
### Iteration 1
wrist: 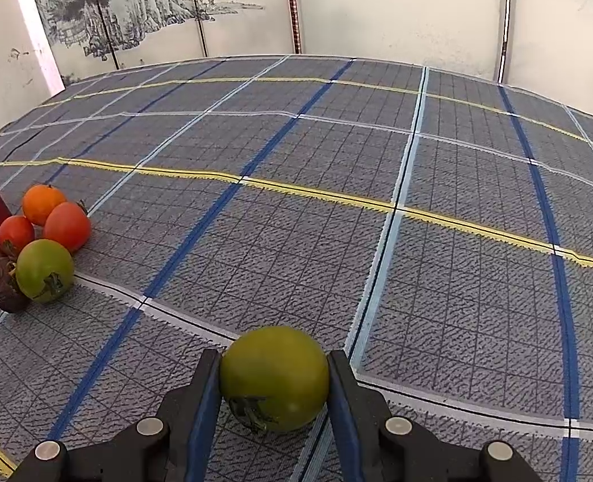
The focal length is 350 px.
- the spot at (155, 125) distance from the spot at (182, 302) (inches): 10
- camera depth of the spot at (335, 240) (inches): 7
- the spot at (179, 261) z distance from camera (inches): 7
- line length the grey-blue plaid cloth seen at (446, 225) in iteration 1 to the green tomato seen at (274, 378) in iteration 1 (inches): 5
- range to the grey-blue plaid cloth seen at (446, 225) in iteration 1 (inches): 7

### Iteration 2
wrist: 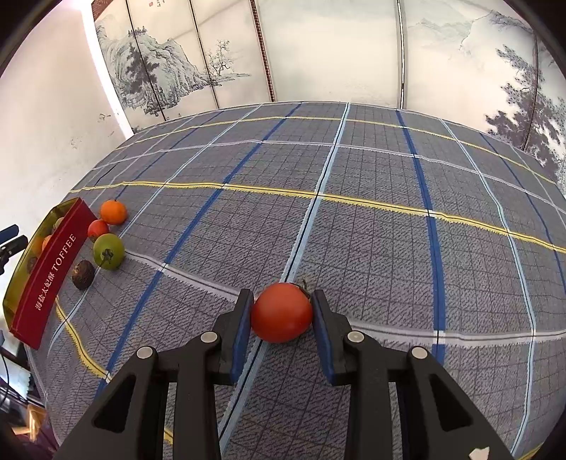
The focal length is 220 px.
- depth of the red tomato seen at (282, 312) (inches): 4
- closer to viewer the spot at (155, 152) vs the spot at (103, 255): spot at (103, 255)
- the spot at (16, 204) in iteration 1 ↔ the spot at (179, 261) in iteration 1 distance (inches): 9
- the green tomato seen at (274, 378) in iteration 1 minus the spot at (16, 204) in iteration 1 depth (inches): -6
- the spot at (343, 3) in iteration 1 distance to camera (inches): 26
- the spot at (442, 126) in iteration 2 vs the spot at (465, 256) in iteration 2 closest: spot at (465, 256) in iteration 2
